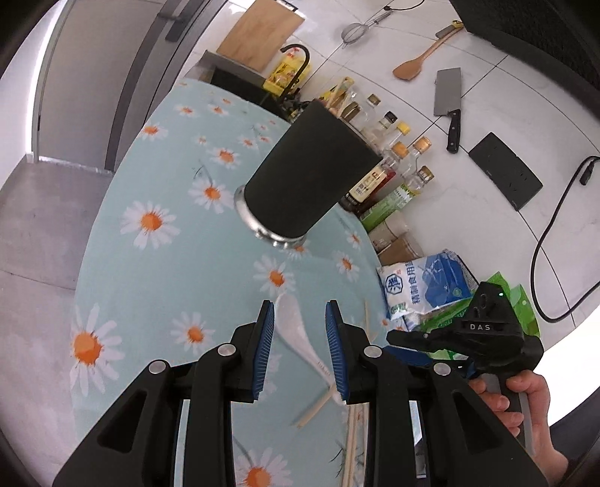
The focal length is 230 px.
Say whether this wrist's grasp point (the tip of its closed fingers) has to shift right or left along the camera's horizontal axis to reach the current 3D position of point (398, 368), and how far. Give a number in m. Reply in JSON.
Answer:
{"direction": "right", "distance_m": 0.034}

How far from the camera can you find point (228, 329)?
186 mm

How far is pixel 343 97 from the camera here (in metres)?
0.610

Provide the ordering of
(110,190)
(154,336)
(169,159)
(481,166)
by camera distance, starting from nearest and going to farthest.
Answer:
(154,336) → (110,190) → (169,159) → (481,166)

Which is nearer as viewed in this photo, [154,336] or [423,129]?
[154,336]

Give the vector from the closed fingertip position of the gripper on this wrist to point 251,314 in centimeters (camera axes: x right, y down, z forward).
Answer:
(-4.7, 2.6, 8.0)

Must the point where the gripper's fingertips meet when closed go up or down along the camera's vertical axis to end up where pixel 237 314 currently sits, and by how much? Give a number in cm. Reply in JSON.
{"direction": "down", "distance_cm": 2.4}

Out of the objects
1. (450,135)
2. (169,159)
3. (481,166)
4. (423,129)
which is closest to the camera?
(169,159)

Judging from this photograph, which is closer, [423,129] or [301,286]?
[301,286]

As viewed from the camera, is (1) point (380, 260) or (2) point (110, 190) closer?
(2) point (110, 190)

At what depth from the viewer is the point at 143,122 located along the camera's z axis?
0.895 meters

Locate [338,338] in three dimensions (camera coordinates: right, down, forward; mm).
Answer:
(16, 37, 91)

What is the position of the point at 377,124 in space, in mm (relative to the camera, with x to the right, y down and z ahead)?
(204, -340, 534)

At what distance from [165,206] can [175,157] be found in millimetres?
99

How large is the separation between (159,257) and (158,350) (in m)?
0.084

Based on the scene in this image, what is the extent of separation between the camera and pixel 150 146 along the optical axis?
0.799ft

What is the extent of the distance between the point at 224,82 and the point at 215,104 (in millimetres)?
560

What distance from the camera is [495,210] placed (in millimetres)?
340

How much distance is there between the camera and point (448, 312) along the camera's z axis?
1.164ft

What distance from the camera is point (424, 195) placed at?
474 mm

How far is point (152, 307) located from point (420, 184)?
0.508m

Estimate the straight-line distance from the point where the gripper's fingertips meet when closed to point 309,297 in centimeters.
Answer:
14.7

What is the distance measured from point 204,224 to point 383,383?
23.0cm

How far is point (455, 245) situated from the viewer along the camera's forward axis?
1.328 feet

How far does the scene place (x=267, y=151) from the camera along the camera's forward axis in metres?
0.453

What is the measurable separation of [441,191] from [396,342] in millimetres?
395

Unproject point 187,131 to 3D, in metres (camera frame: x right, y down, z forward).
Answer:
(-0.190, -0.198, 0.316)
